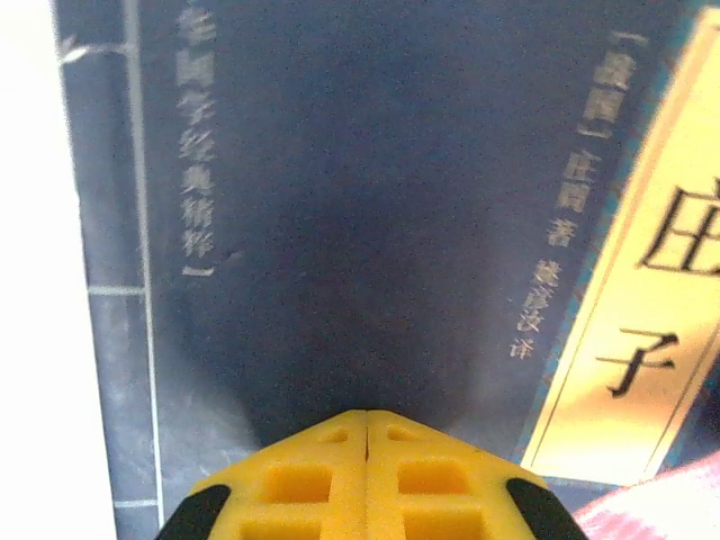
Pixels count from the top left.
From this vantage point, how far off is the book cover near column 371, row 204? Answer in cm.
7.3 centimetres
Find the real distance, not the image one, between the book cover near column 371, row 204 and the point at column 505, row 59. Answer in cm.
3.0 centimetres
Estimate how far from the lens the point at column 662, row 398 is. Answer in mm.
92 millimetres
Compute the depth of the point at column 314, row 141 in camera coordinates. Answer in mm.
69 millimetres
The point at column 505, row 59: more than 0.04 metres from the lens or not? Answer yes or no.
yes
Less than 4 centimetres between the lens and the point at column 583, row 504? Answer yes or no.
no
